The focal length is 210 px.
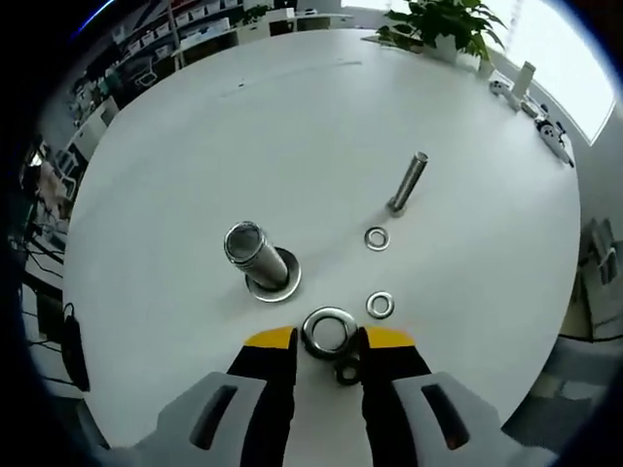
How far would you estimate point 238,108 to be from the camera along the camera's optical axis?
9.20 inches

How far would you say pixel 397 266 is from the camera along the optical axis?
14.3 centimetres

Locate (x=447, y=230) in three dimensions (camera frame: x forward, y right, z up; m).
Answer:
(0.156, 0.104, 0.007)

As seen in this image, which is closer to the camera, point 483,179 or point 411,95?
point 483,179

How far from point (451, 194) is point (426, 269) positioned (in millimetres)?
87

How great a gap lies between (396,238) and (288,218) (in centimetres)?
8.5

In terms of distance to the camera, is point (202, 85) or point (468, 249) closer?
point (468, 249)

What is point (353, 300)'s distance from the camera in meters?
0.133

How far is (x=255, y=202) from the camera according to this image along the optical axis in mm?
164

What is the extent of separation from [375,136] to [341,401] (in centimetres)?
24.3

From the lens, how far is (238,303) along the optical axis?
0.131 m

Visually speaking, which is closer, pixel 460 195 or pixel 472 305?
pixel 472 305

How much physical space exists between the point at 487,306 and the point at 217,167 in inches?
11.24

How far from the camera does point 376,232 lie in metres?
0.154

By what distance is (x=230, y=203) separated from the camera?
16.4 cm

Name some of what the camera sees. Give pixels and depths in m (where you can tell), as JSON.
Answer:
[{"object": "thin bolt", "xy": [407, 182], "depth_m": 0.127}, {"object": "large washer", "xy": [328, 331], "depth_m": 0.124}, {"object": "small dark washer", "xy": [348, 372], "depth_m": 0.113}, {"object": "potted plant", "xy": [444, 24]}, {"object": "white table", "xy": [195, 146], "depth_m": 0.201}, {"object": "thick stud", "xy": [247, 255], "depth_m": 0.075}]

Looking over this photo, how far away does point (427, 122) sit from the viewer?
223 mm

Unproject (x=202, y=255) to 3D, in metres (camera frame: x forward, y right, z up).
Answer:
(0.144, -0.099, -0.014)
